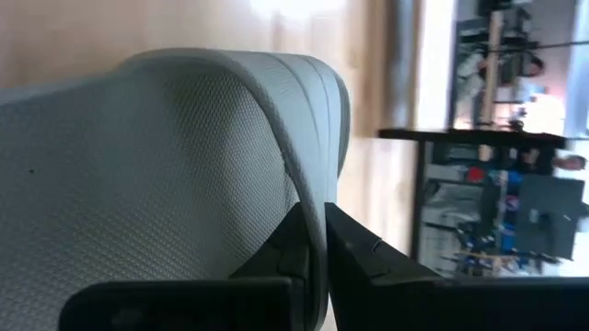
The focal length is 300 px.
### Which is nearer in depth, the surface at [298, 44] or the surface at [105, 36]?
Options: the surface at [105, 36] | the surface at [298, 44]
the surface at [105, 36]

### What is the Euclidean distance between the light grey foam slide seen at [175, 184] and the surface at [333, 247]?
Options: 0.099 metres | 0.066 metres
0.066 metres

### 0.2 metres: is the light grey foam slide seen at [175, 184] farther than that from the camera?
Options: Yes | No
No

